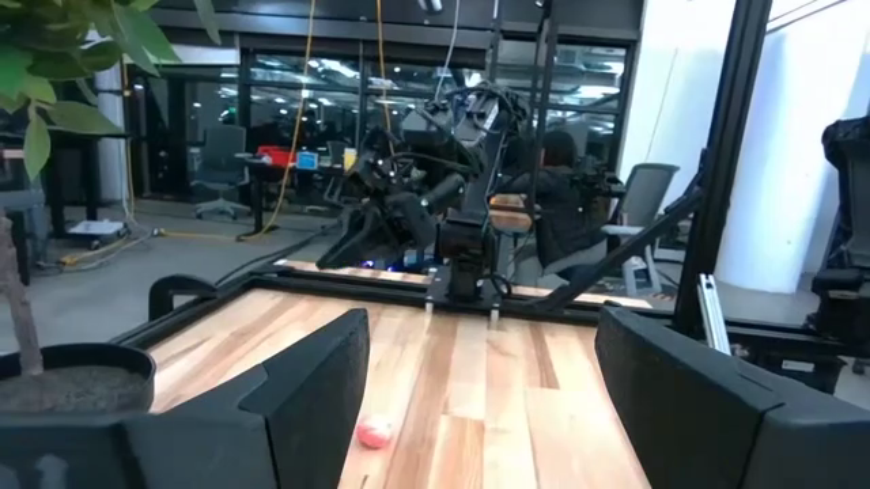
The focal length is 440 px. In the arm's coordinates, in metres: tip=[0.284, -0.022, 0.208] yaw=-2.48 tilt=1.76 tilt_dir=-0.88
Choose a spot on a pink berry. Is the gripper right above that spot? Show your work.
Pink berry: pixel (374, 432)
Where the gripper would land: below the image
Offset right in the image ≈ -0.050 m
Offset up in the image ≈ 0.271 m
Image right, in the arm's axes = (cos(yaw), sin(yaw)) = (cos(-2.48), sin(-2.48)) = (-0.789, -0.614)
Image up, in the arm's axes = (-sin(yaw), cos(yaw)) = (0.614, -0.789)
Move = offset right × image right + offset up × image up = -0.050 × (-0.789, -0.614) + 0.271 × (0.614, -0.789) = (0.206, -0.183) m
Target = tip + move = (0.284, -0.022) + (0.206, -0.183) = (0.490, -0.205) m
Distance to move = √(0.206² + (-0.183)²) = 0.276 m
Lined up (within 0.02 m)? 0.276 ≥ 0.02, so no
